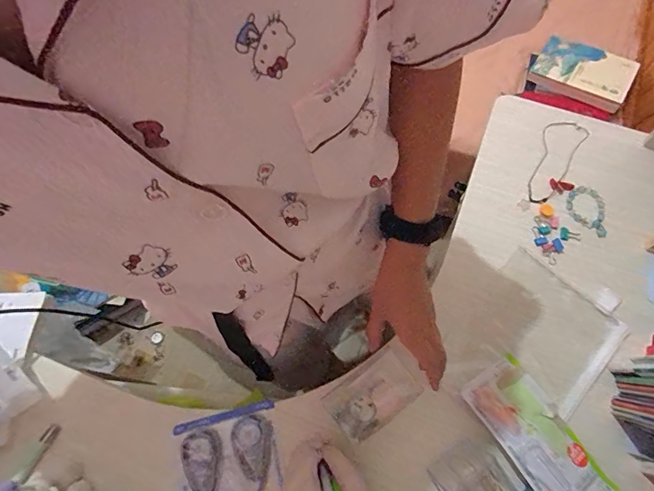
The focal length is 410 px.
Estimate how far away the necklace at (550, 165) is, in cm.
70.8
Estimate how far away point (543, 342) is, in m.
0.592
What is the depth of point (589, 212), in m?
0.669
